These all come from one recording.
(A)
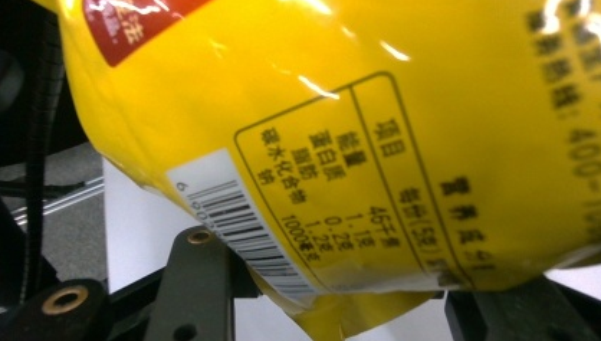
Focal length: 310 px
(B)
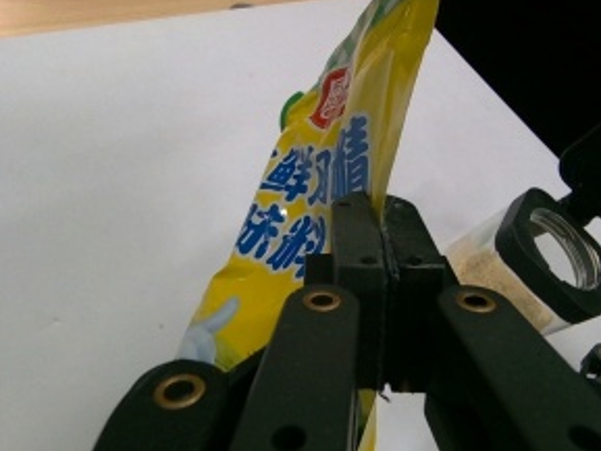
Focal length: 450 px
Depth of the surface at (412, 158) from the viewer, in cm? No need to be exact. approximately 38 centimeters
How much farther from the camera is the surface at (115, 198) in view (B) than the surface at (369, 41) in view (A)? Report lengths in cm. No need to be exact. 21 centimeters
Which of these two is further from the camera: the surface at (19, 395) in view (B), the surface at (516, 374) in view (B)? the surface at (19, 395) in view (B)
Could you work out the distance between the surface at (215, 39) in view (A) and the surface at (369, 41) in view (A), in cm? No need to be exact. approximately 2 centimeters
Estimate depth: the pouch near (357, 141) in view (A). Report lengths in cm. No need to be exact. approximately 4 centimeters
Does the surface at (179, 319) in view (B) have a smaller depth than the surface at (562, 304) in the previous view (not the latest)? no
